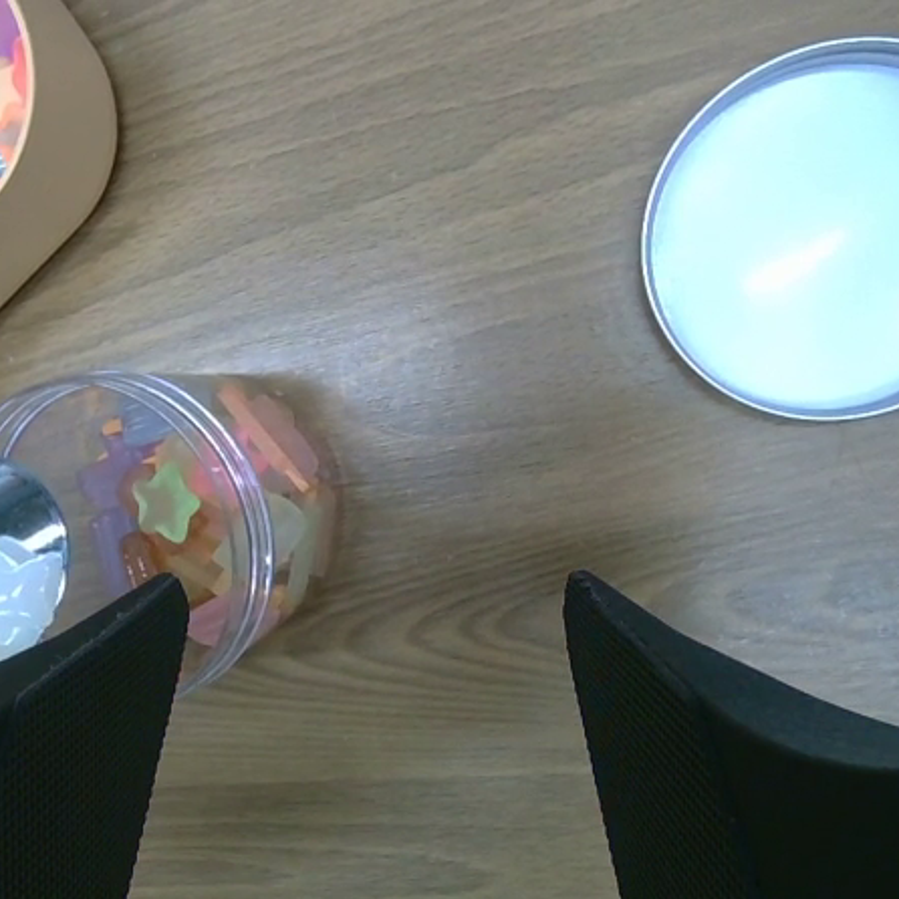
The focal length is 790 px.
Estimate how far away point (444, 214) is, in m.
0.22
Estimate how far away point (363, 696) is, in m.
0.24
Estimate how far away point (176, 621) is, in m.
0.14
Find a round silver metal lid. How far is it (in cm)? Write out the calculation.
Position in the image: (843, 232)
Endpoints: (842, 41), (842, 418)
Size in pixels = 418 - 41 = 377 px
Real size ≈ 8.7 cm
Depth = focal length · real size / size in pixels = 790 · 8.7 / 377 = 18.2 cm
